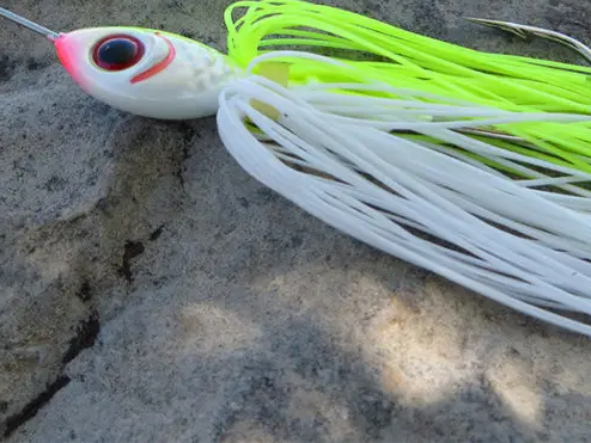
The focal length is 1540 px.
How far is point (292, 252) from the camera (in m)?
0.184
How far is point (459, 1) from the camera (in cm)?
21.9
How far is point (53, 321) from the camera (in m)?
0.179
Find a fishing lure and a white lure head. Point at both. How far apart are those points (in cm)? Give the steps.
Fishing lure: at (449, 161), depth ≈ 19.1 cm
White lure head: at (145, 71), depth ≈ 19.3 cm
Difference in the image plane ≈ 3.9 cm
Depth difference = 19.3 − 19.1 = 0.2 cm
Straight-line distance = √(difference in the image plane² + depth difference²) = √(3.9² + 0.2²) = 3.9 cm
